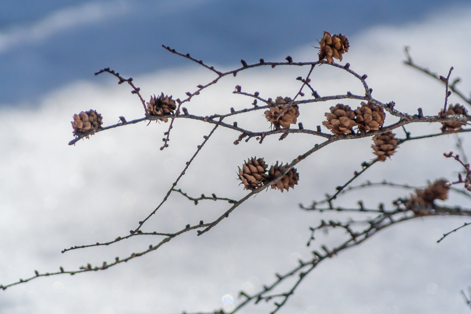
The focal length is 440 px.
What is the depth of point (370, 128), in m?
0.34
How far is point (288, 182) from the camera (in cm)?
35.7
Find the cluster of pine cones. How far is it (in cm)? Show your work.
Pixel: (261, 177)
Endpoints: (238, 171), (298, 179)
Apparent size = sqrt((298 - 238)^2 + (179 - 171)^2) = 61 px
True size: about 4.7 cm
Distance = focal length * true size / apparent size = 440 * 4.7 / 61 = 33.9 cm
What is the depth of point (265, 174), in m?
0.34
